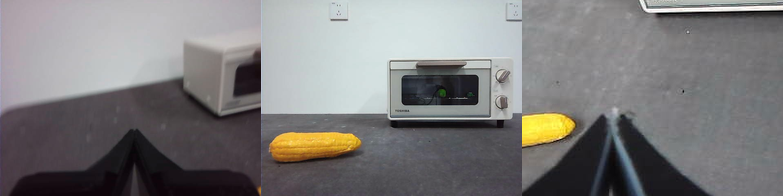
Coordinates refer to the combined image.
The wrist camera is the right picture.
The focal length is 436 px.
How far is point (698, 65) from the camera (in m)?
0.629
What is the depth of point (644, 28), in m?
0.724
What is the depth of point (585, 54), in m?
0.731
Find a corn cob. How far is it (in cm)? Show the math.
Position in the image: (530, 130)
Endpoints: (529, 115), (532, 145)
Size in pixels = sqrt((532 - 529)**2 + (145 - 115)**2) = 30 px
True size ~ 4.3 cm
Depth = focal length * true size / size in pixels = 436 * 4.3 / 30 = 62.5 cm
